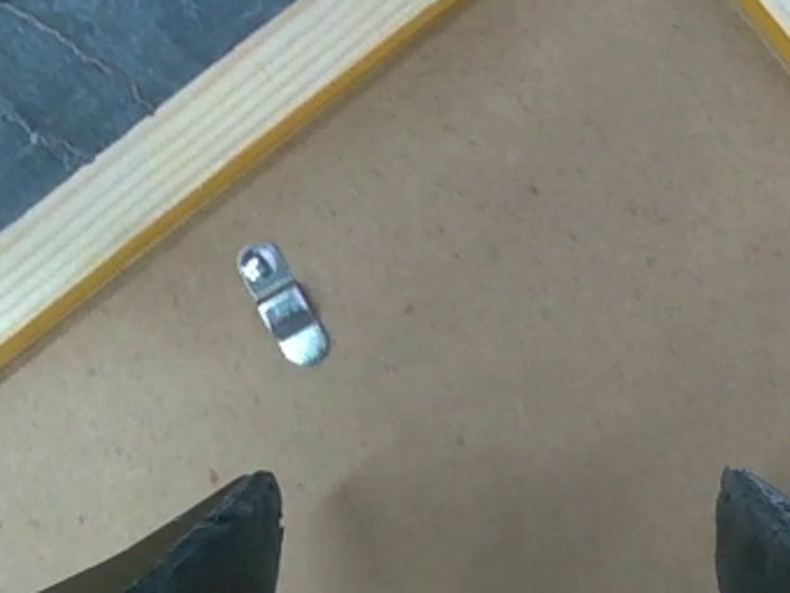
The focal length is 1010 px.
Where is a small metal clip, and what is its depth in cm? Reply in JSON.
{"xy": [286, 310], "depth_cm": 17.1}
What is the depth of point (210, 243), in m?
0.173
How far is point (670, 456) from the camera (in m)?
0.176
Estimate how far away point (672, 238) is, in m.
0.178
